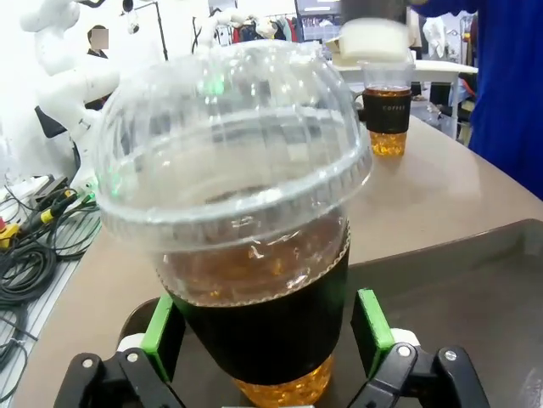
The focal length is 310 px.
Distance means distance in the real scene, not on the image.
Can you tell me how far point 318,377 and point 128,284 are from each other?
21.9 cm

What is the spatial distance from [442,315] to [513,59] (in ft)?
1.37

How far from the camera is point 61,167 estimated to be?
9.366ft

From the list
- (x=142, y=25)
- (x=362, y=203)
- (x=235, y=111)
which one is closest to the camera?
(x=235, y=111)

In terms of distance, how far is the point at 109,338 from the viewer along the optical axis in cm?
21.8

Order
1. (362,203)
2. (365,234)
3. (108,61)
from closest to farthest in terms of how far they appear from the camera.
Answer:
(365,234)
(362,203)
(108,61)

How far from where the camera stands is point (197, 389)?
173 millimetres

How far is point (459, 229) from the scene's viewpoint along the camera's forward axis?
27.8 cm

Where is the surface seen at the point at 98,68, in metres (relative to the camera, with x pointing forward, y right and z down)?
(0.670, -0.462, -0.382)

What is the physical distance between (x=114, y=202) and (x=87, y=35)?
342.0cm

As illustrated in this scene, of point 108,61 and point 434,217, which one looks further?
point 108,61

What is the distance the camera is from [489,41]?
36.9 cm

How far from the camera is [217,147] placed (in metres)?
0.07

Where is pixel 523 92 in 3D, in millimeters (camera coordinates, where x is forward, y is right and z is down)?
(328, 380, -181)

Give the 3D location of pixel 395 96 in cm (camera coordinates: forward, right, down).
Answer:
(39.5, 17.6, -16.4)

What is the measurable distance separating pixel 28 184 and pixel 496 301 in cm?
128.8

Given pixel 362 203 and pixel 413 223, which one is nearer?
pixel 413 223

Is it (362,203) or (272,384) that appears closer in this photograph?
(272,384)

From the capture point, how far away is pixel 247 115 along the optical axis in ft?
0.22

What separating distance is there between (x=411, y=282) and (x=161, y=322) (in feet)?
0.61

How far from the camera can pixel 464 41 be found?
3.75 metres

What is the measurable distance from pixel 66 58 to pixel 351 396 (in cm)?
96.3

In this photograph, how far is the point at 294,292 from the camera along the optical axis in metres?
0.09
